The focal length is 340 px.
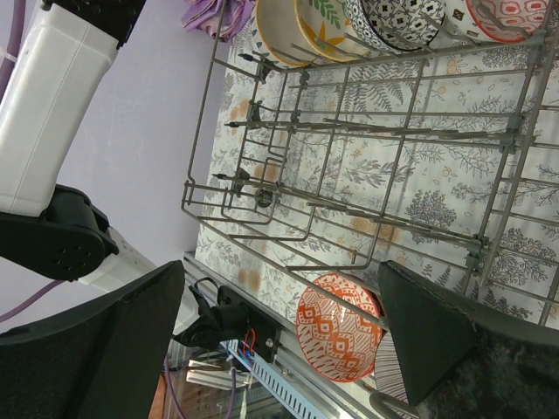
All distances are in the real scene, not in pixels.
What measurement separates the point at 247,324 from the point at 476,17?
1.782 feet

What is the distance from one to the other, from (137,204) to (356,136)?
1.797 ft

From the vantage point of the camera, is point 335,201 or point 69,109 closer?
point 69,109

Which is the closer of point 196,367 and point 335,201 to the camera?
point 335,201

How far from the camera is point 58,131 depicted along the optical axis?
0.955 feet

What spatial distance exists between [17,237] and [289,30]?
39.2 centimetres

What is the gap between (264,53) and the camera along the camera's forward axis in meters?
0.475

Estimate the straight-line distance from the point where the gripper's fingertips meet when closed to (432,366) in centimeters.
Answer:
8.0

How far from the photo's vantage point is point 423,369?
86 mm

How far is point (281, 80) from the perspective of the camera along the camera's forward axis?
62.1 centimetres

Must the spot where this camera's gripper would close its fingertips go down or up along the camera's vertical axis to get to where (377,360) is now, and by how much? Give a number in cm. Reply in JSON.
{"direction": "down", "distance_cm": 12.2}

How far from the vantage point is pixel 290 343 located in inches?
21.69

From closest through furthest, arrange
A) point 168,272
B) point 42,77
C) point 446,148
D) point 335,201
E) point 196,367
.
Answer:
1. point 168,272
2. point 42,77
3. point 446,148
4. point 335,201
5. point 196,367

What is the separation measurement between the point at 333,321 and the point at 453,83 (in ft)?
1.040

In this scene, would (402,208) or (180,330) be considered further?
(402,208)

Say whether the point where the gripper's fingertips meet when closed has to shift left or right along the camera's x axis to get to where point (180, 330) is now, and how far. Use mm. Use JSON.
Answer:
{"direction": "left", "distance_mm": 36}

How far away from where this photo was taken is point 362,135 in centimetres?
45.9

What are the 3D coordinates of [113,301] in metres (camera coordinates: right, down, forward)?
(-0.044, 0.023, 0.088)

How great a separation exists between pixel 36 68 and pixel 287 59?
11.91 inches

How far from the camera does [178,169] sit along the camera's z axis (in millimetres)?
830

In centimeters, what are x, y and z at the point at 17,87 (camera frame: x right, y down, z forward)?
(-20.8, -9.9, 26.5)

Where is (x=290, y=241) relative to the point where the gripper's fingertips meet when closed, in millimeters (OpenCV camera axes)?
(14, 28, 422)

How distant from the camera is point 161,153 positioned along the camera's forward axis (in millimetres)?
797

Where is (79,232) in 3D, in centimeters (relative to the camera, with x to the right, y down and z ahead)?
(-19.6, 1.8, 32.7)

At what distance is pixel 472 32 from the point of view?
29.3 cm

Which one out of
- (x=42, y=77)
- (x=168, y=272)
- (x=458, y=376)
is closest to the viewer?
(x=458, y=376)

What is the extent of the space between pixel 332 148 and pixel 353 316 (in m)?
0.243
